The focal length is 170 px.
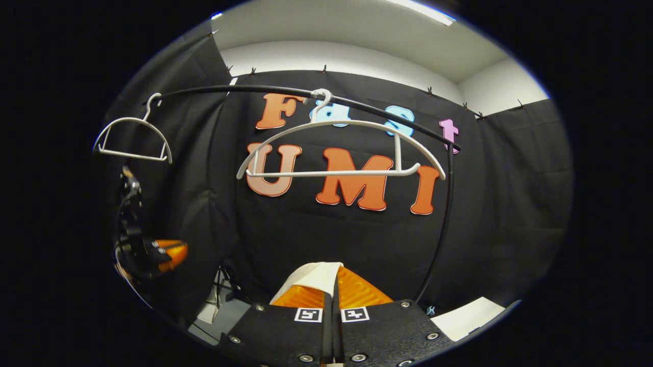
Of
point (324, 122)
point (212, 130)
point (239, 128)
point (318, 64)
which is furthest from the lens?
point (318, 64)

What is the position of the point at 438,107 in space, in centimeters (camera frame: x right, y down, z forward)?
(85.5, -69.9, 89.6)

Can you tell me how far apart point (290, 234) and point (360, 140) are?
0.710 m

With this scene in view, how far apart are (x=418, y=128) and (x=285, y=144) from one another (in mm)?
700

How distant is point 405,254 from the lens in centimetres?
82.8

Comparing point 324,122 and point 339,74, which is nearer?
point 324,122

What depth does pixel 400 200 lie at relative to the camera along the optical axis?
0.848m

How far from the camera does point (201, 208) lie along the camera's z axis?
0.721 metres

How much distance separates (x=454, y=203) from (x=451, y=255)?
436 mm

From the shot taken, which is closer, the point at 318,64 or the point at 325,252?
the point at 325,252

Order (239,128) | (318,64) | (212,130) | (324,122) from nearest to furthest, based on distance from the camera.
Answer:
(324,122)
(212,130)
(239,128)
(318,64)

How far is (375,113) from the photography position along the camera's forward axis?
32.8cm

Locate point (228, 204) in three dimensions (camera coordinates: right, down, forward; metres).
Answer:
(-0.608, 0.116, 0.864)

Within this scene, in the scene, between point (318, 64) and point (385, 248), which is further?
point (318, 64)

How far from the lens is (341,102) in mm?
305

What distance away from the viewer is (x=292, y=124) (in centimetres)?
87.0

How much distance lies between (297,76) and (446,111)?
1.175 meters

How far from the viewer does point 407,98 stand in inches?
35.55

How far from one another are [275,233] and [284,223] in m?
0.088

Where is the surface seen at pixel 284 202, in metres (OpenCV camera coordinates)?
(-0.230, 0.088, 0.840)

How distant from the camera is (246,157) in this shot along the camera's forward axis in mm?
873

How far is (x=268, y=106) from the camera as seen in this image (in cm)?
87.9

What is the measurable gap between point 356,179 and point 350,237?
1.162 ft
